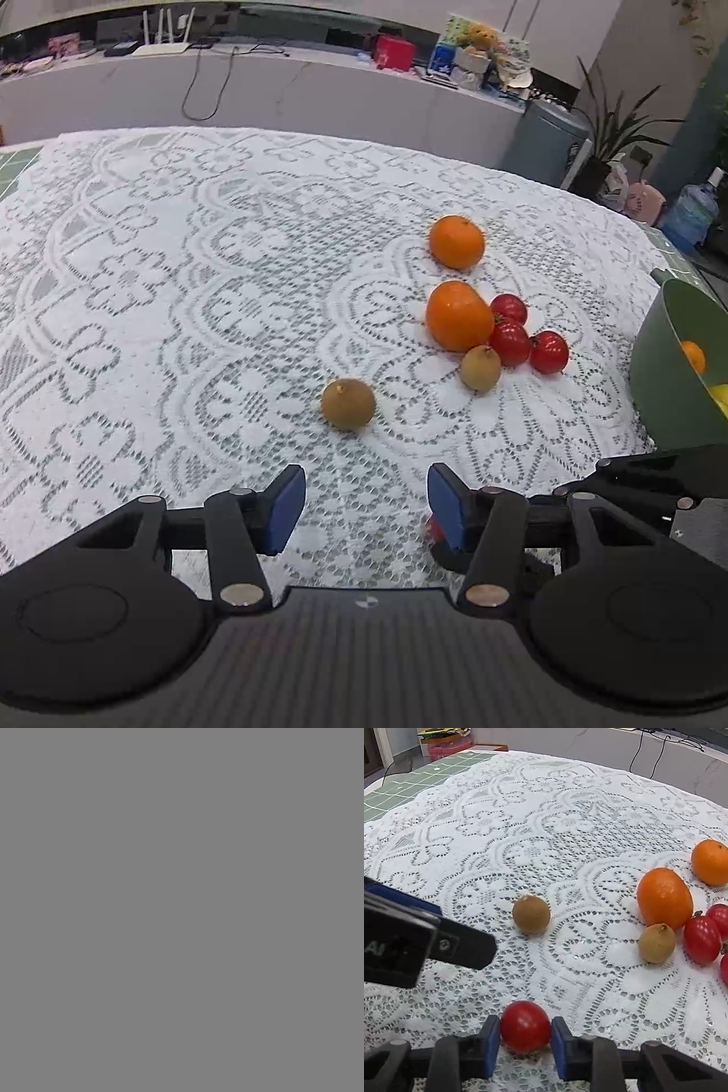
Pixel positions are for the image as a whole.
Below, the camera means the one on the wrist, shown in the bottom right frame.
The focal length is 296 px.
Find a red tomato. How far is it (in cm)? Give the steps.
Position in the image: (525, 1025)
Opposite edges: (524, 1000), (526, 1055)
Size in pixels = sqrt((526 - 524)^2 + (1055 - 1000)^2) = 55 px
Physical size ≈ 2.8 cm
Distance from the camera = focal length * physical size / size in pixels = 296 * 2.8 / 55 = 15.1 cm
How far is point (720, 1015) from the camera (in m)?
0.165
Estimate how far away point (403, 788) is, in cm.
44.7
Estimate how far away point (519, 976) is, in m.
0.196
